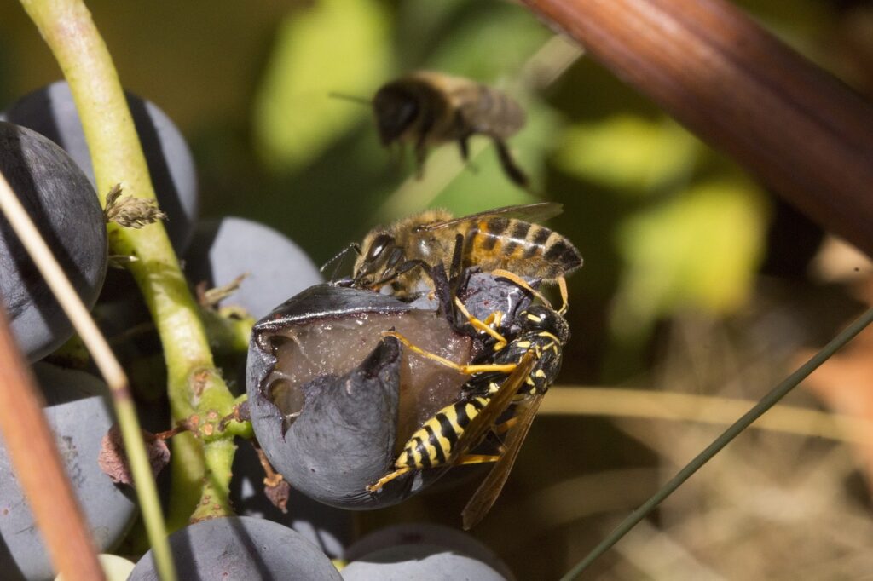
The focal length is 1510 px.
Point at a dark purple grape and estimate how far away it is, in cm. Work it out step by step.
Pixel: (354, 387)
Opposite edges: (273, 463), (482, 274)
Span in pixels = √((482 - 273)² + (463 - 274)²) = 282 px
Actual span ≈ 1.6 cm
Distance = focal length × actual span / span in pixels = 1510 × 1.6 / 282 = 8.6 cm
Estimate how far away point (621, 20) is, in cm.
8.4
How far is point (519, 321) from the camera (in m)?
0.093
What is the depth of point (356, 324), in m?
0.086
